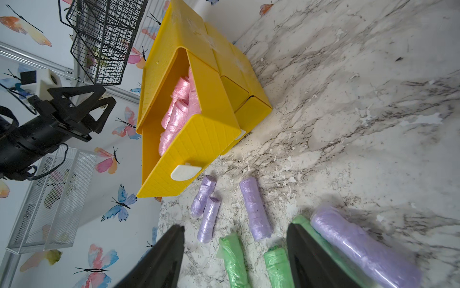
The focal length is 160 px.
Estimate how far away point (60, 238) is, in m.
0.450
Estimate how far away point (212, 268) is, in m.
0.394
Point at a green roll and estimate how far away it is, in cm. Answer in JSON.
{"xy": [230, 251], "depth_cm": 31.6}
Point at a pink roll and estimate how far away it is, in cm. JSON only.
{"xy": [181, 91], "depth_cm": 28.2}
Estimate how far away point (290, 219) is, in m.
0.282
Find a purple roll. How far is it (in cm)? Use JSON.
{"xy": [259, 224], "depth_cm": 28.8}
